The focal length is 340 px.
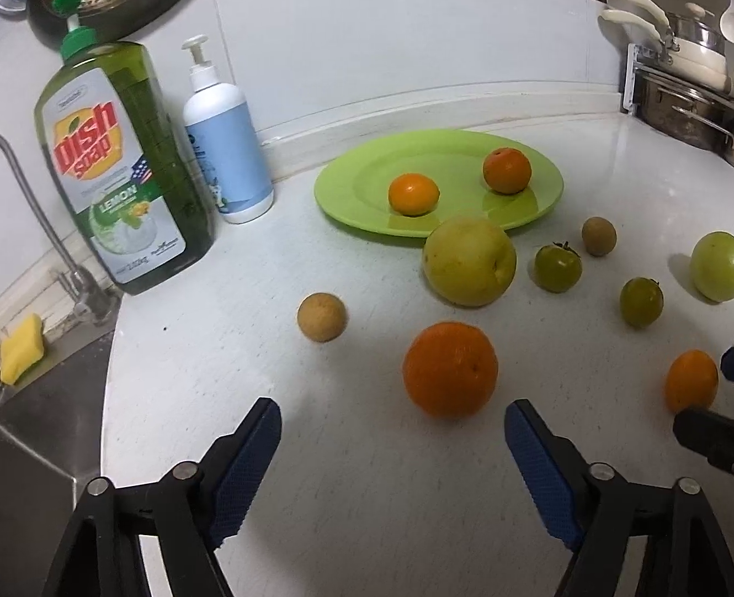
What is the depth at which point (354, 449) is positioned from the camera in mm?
140

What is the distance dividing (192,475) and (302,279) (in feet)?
0.564

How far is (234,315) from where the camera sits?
219 mm

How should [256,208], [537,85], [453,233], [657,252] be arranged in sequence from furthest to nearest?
1. [537,85]
2. [256,208]
3. [657,252]
4. [453,233]

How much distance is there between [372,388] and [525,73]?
0.527 meters

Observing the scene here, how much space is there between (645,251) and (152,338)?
38.4cm

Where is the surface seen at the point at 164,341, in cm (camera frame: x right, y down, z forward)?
(-14.8, 2.9, 21.4)

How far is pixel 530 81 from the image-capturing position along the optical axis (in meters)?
0.416

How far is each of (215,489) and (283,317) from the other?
146 mm

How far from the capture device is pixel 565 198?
0.258m

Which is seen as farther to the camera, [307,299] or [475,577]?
[307,299]

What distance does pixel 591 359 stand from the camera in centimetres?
14.6

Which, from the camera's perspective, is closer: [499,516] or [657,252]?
[499,516]

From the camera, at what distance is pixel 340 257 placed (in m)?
0.242

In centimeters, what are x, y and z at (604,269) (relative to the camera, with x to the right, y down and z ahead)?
(16.1, -2.2, 19.0)

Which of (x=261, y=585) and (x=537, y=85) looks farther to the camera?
(x=537, y=85)

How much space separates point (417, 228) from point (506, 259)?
0.230ft

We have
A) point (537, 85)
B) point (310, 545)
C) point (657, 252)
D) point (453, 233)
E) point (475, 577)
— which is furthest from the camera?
point (537, 85)

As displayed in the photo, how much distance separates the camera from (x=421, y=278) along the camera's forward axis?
0.692 feet

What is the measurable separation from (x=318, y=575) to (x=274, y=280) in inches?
7.41

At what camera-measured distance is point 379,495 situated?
123 millimetres

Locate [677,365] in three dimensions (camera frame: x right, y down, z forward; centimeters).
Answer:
(14.7, 3.0, 10.8)

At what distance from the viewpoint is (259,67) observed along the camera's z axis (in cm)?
29.3
